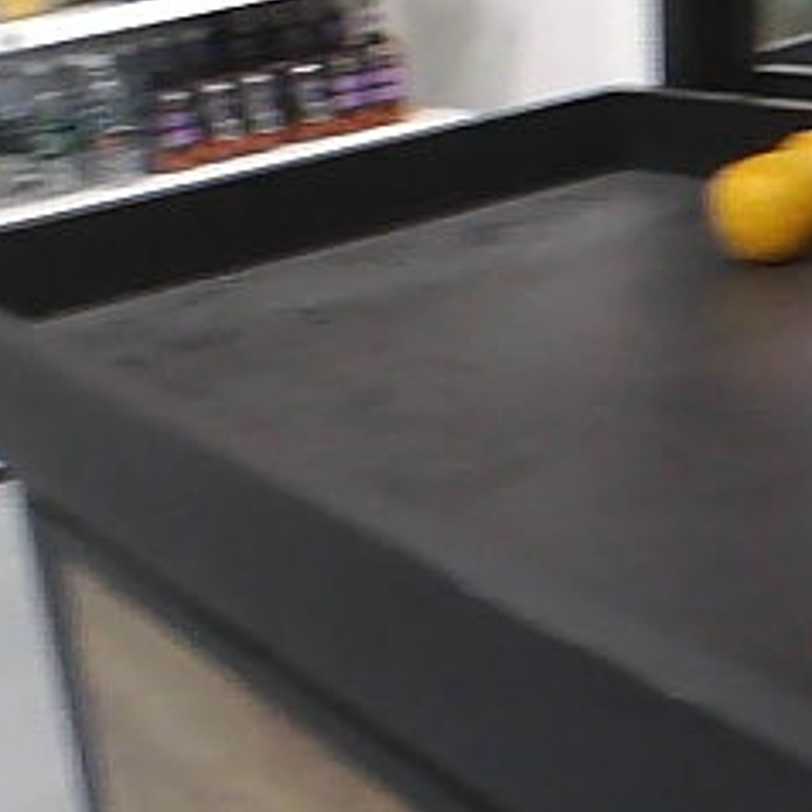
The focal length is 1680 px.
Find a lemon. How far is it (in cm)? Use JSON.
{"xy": [765, 206], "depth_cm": 104.1}
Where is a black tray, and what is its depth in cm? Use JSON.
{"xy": [455, 387], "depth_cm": 96.2}
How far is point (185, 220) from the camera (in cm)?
109.3
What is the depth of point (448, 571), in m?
0.66
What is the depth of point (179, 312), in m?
1.05
